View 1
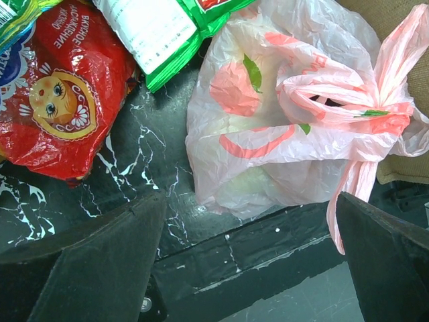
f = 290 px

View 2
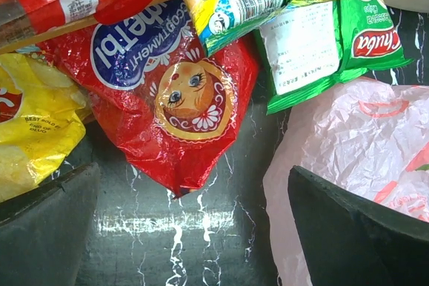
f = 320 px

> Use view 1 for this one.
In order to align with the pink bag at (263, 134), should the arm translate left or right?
My answer: right.
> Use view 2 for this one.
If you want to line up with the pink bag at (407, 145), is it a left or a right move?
From what I can see, right.
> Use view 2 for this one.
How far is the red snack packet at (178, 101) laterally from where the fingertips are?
0.5 inches left, roughly.
